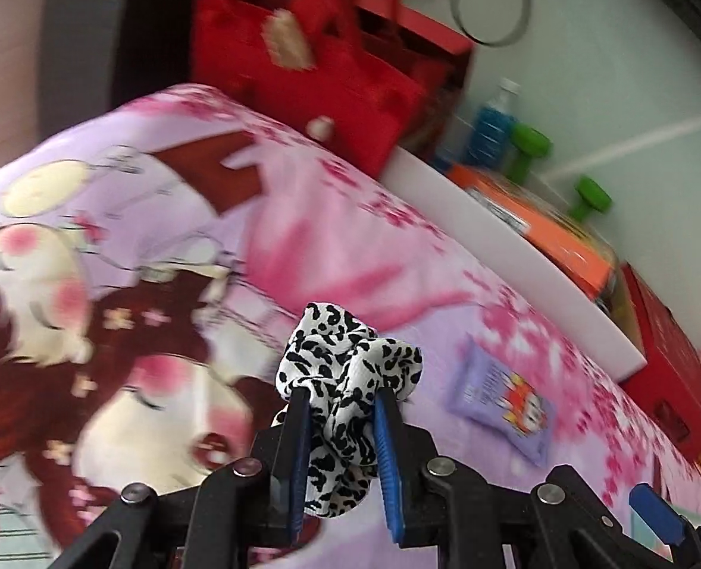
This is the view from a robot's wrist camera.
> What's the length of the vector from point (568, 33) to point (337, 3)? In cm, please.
47.9 cm
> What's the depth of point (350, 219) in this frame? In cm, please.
30.5 cm
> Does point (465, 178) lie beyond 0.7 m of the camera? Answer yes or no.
no
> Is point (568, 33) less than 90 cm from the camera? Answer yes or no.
yes
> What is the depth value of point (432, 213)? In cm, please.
38.7 cm
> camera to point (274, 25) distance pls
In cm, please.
29.4 cm
